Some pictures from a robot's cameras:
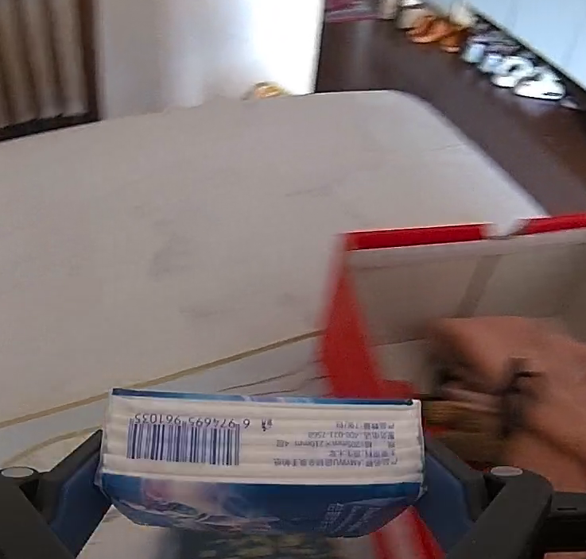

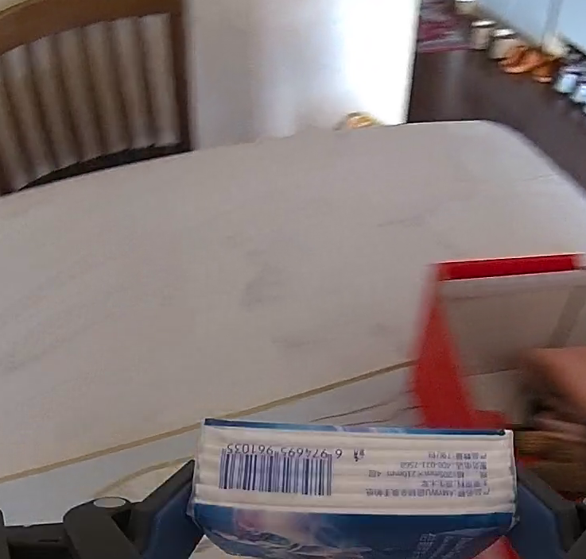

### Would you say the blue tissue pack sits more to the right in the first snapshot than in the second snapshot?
No.

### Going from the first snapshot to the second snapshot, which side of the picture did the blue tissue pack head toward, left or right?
Right.

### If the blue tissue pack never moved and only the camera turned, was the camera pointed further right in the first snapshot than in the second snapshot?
Yes.

